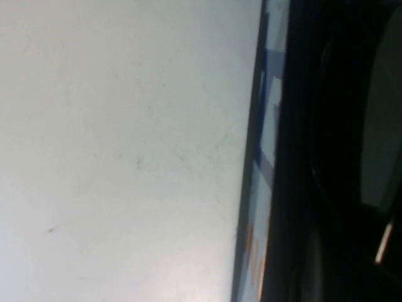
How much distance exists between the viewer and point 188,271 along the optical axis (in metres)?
0.15

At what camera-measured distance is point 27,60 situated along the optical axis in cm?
12.8

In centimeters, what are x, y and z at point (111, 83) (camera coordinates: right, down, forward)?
(-3.0, -2.6, 13.0)

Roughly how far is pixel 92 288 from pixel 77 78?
8.3 cm

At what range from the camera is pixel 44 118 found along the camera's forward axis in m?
0.13

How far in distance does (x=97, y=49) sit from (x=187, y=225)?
0.07 meters

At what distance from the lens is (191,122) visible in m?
0.13

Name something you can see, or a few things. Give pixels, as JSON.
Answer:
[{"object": "glasses", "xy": [330, 145]}, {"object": "pale lens", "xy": [383, 119]}]

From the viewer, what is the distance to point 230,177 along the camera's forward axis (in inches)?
5.49

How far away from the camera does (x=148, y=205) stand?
144 mm

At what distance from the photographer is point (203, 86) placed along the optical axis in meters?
0.13

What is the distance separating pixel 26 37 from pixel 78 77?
20mm

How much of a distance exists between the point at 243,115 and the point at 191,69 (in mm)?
24

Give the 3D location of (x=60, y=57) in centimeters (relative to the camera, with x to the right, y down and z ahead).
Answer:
(-4.6, -3.4, 12.7)

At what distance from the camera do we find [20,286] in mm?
153
